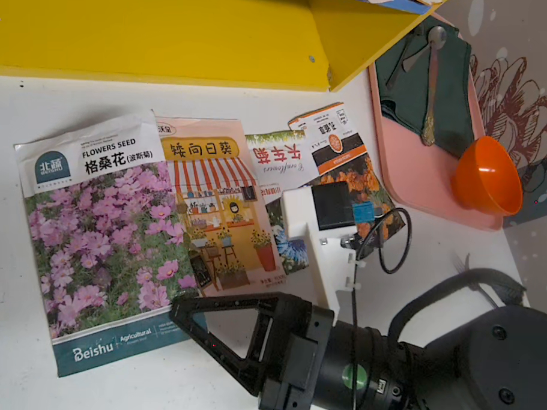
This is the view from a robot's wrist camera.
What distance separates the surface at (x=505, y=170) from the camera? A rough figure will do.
67 centimeters
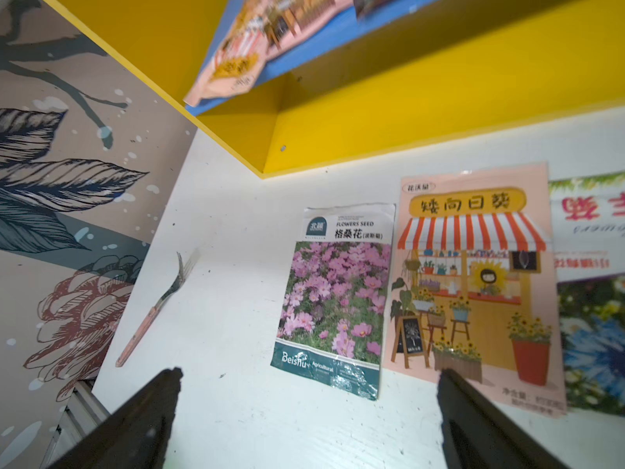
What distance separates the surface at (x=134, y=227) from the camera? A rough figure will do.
57 centimeters
